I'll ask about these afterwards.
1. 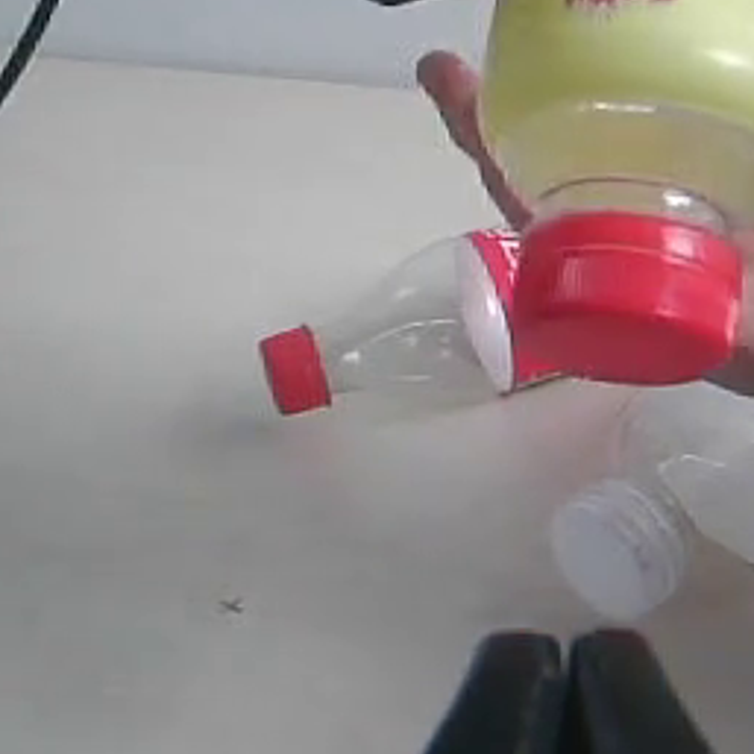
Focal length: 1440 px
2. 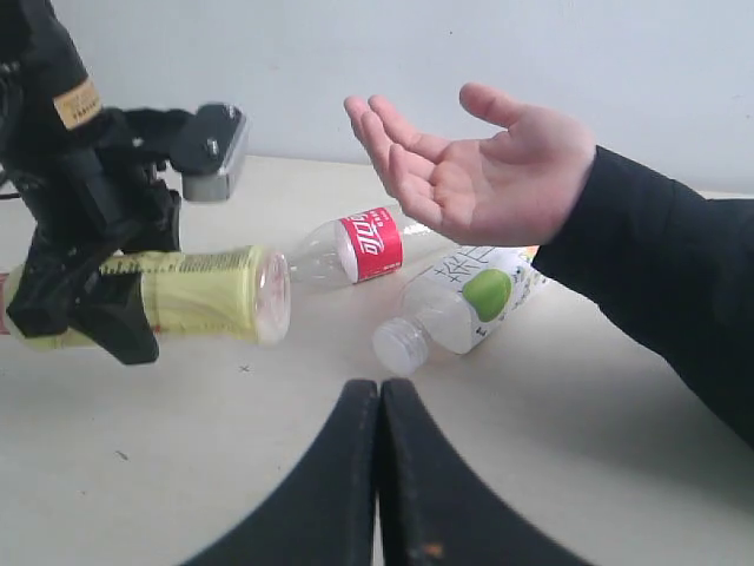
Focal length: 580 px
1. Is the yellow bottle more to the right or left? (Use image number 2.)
left
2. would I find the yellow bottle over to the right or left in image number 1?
right
